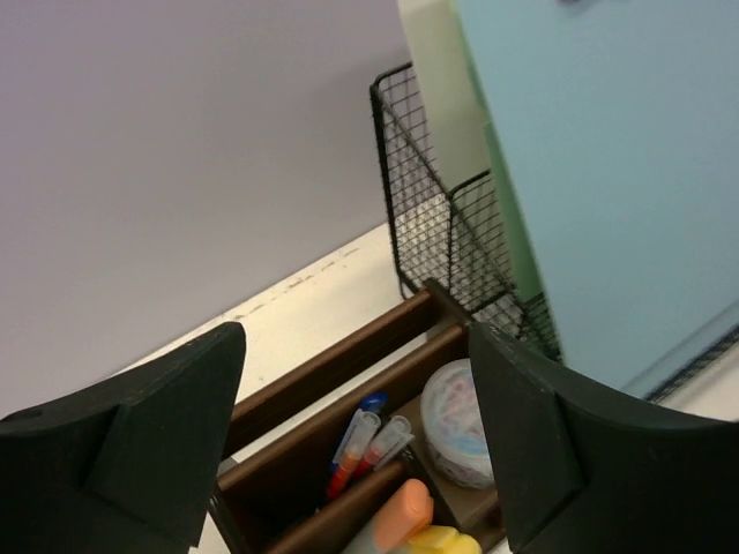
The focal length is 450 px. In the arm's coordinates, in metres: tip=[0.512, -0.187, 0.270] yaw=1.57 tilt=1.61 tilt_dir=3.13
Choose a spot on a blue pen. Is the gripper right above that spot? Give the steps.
Blue pen: at (373, 403)
Where the gripper would land: (394, 478)
Gap right in the picture ≈ -0.009 m
Gap up in the picture ≈ 0.036 m
Picture right, in the arm's axes = (cos(yaw), sin(yaw)) = (cos(1.57), sin(1.57)) = (0.001, 1.000)
Picture up, in the arm's axes = (-sin(yaw), cos(yaw)) = (-1.000, 0.001)
Move = gap right × picture right + gap up × picture up = -0.009 × (0.001, 1.000) + 0.036 × (-1.000, 0.001) = (-0.036, -0.009) m
Goal = tip + move = (0.512, -0.187) + (-0.036, -0.009) = (0.476, -0.196) m
Distance to move = √((-0.036)² + (-0.009)²) = 0.037 m
Lined up (within 0.02 m)? 0.037 ≥ 0.02, so no
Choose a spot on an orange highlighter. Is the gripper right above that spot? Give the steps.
Orange highlighter: at (407, 514)
Where the gripper would land: (394, 478)
Gap right in the picture ≈ 0.007 m
Gap up in the picture ≈ -0.022 m
Picture right, in the arm's axes = (cos(yaw), sin(yaw)) = (cos(1.57), sin(1.57)) = (0.001, 1.000)
Picture up, in the arm's axes = (-sin(yaw), cos(yaw)) = (-1.000, 0.001)
Move = gap right × picture right + gap up × picture up = 0.007 × (0.001, 1.000) + (-0.022) × (-1.000, 0.001) = (0.022, 0.007) m
Goal = tip + move = (0.512, -0.187) + (0.022, 0.007) = (0.534, -0.180) m
Distance to move = √(0.022² + 0.007²) = 0.023 m
Lined up (within 0.02 m)? 0.023 ≥ 0.02, so no
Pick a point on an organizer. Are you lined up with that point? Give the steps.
Organizer: at (268, 496)
Where the gripper would land: (394, 478)
Gap right in the picture ≈ -0.076 m
Gap up in the picture ≈ -0.005 m
Picture right, in the arm's axes = (cos(yaw), sin(yaw)) = (cos(1.57), sin(1.57)) = (0.001, 1.000)
Picture up, in the arm's axes = (-sin(yaw), cos(yaw)) = (-1.000, 0.001)
Move = gap right × picture right + gap up × picture up = -0.076 × (0.001, 1.000) + (-0.005) × (-1.000, 0.001) = (0.005, -0.076) m
Goal = tip + move = (0.512, -0.187) + (0.005, -0.076) = (0.517, -0.263) m
Distance to move = √(0.005² + (-0.076)²) = 0.076 m
Lined up (within 0.02 m)? 0.076 ≥ 0.02, so no
